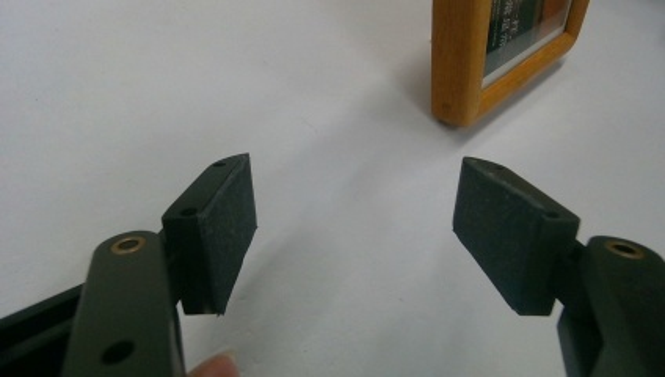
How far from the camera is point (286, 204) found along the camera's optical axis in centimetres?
14.1

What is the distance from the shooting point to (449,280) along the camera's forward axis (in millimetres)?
133

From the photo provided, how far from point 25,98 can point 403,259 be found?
178 mm

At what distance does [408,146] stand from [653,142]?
14.5 cm

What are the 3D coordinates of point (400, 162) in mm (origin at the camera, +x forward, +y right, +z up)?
(161, 33, 12)

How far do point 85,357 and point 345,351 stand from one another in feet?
0.282

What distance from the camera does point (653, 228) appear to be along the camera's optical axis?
0.160 m

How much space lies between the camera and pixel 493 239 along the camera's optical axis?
8.6 cm

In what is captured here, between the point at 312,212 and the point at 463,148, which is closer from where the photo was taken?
the point at 312,212

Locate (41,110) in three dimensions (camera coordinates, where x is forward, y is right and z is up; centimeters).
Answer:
(14.7, -12.6, 3.4)

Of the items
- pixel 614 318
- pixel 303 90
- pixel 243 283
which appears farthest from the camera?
pixel 303 90

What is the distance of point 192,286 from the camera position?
7.3 cm

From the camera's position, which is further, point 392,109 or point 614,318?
point 392,109

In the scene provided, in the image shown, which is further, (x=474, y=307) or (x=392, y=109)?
(x=392, y=109)

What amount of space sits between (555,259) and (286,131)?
0.394ft

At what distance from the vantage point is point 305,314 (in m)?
0.119

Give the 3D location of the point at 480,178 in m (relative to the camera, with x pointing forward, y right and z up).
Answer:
(0.091, 0.040, 0.003)

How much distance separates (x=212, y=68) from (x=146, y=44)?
38mm

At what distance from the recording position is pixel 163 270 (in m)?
0.061

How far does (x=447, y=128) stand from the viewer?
0.177 meters

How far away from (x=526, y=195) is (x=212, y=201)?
70 mm

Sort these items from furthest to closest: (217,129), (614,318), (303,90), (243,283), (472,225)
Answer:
(303,90), (217,129), (243,283), (472,225), (614,318)

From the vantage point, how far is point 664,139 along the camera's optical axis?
0.191m
